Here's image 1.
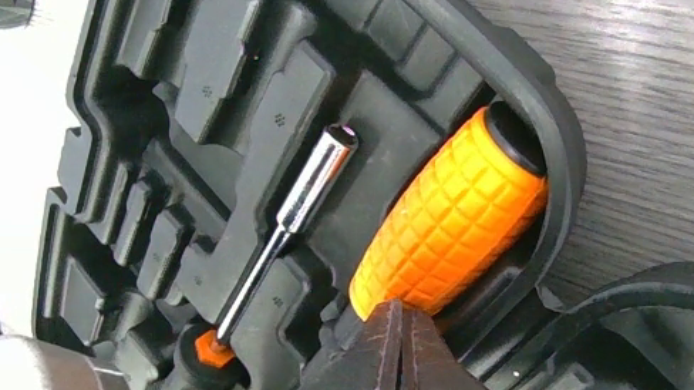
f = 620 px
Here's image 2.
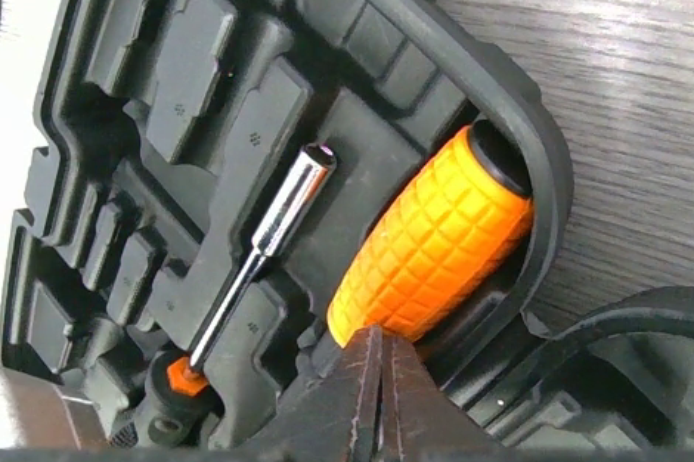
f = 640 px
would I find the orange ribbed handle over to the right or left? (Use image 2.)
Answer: right
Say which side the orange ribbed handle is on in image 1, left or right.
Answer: right
